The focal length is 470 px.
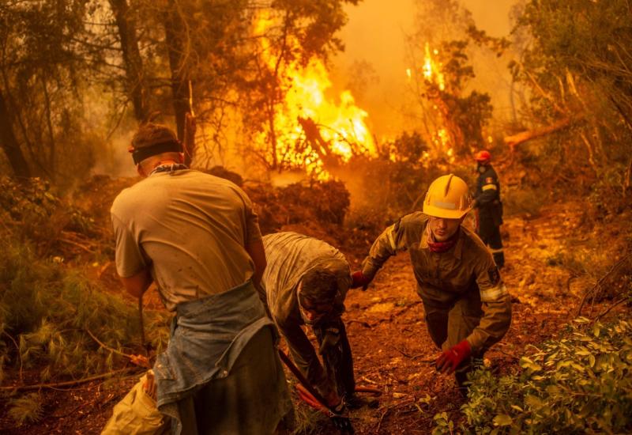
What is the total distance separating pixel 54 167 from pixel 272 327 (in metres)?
11.4

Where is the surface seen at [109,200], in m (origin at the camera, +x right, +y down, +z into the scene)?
(-4.46, -0.37, 10.20)

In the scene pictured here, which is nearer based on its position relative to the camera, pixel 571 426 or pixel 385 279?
pixel 571 426

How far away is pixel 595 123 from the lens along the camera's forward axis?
9.05m

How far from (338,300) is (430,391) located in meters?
1.42

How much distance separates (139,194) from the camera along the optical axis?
2.19m

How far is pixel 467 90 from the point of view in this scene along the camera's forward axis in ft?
118

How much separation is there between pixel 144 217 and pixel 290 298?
113 centimetres

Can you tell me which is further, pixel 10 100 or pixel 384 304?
pixel 10 100

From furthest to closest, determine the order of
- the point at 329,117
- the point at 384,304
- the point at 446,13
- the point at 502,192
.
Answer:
the point at 446,13, the point at 329,117, the point at 502,192, the point at 384,304

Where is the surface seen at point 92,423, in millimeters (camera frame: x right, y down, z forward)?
(-1963, 1804, 4137)

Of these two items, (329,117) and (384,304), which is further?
(329,117)

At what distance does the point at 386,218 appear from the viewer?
950cm

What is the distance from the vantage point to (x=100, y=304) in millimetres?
5504

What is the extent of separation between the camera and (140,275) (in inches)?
90.0

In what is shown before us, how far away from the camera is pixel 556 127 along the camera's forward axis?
1098 centimetres

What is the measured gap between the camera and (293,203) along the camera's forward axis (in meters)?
9.02

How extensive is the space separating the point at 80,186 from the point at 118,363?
7758 millimetres

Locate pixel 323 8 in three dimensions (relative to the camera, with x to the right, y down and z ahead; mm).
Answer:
(172, -4790, 10820)

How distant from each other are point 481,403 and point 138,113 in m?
9.74

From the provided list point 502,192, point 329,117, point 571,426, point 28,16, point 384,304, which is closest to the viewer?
point 571,426

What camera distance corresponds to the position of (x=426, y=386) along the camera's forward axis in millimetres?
3969

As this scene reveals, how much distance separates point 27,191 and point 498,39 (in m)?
12.7
